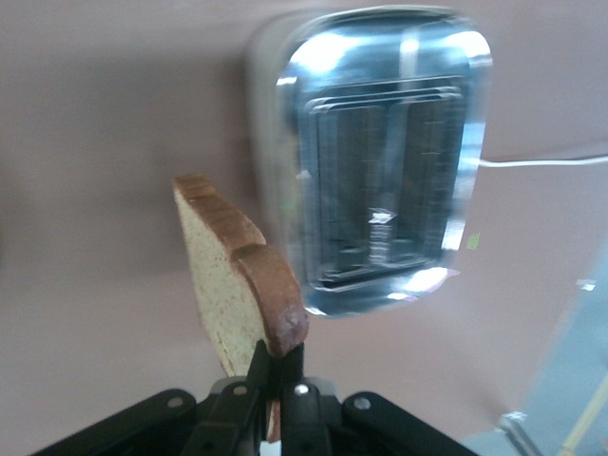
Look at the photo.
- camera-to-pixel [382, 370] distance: 70.1 cm.
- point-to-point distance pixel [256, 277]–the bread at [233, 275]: 1.7 cm.
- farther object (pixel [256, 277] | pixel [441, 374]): Pixel [441, 374].
